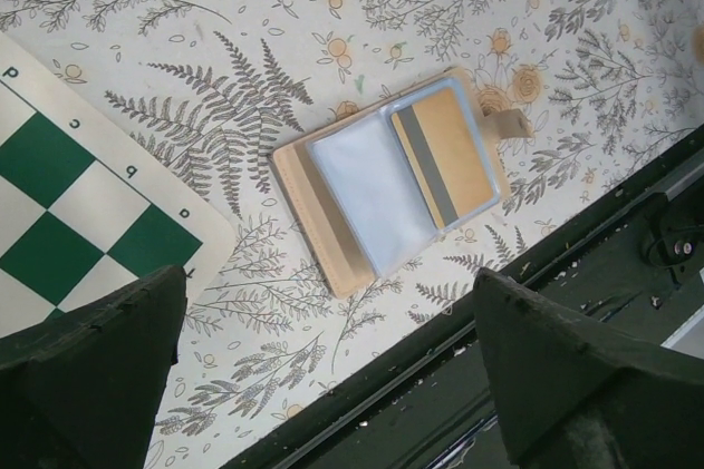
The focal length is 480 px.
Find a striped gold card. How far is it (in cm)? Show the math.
Pixel: (430, 125)
Edge pixels: (420, 101), (468, 212)
Size in the image = sqrt((468 - 420)**2 + (212 - 101)**2) = 121 px
Real size ~ 8.4 cm
Depth = focal length * real size / size in the image = 480 * 8.4 / 121 = 33.3 cm
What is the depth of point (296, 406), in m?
0.30
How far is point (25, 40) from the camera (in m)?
0.25
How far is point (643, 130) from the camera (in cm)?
41.5
